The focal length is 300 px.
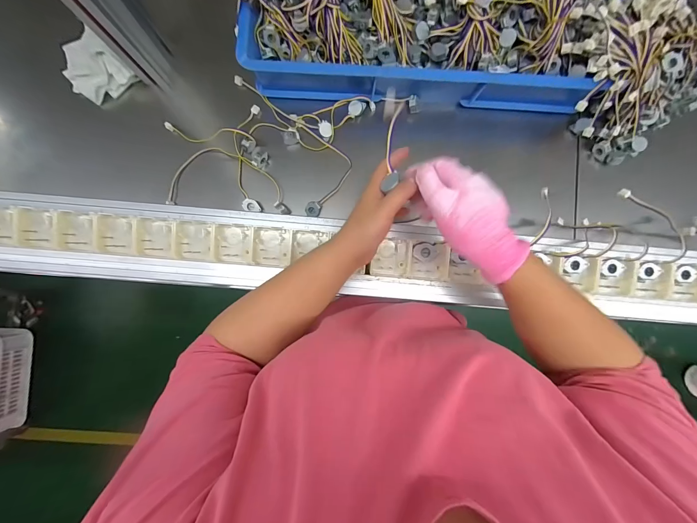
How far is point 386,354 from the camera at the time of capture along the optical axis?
257 millimetres

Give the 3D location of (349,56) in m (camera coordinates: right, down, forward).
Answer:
(0.001, -0.329, 0.478)

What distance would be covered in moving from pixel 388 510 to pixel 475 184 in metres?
0.257

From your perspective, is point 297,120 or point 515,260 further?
point 297,120

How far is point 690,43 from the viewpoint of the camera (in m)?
0.490

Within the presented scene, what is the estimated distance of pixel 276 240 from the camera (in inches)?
15.72

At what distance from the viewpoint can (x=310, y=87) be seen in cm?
53.6

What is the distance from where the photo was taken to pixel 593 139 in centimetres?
55.3

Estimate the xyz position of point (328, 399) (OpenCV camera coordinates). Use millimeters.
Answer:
(-15, 100, 216)

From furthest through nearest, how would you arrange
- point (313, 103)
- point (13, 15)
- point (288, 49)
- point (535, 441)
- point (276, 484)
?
point (13, 15) → point (313, 103) → point (288, 49) → point (535, 441) → point (276, 484)

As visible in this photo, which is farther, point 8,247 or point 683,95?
point 683,95

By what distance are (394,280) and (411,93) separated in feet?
1.210

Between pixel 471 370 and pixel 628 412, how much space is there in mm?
112

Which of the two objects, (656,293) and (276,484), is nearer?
(276,484)

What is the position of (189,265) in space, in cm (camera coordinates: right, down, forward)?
(-21.9, 0.5, 41.1)

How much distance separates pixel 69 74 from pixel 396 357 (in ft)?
2.381

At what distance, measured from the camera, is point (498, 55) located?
0.476m

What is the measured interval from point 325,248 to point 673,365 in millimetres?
1856

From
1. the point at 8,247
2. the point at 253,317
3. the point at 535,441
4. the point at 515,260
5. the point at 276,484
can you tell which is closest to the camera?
the point at 276,484

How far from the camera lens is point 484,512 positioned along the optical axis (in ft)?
0.505

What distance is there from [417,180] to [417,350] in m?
0.163

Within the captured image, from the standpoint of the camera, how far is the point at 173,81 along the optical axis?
0.558m

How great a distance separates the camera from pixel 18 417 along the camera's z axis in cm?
115.0
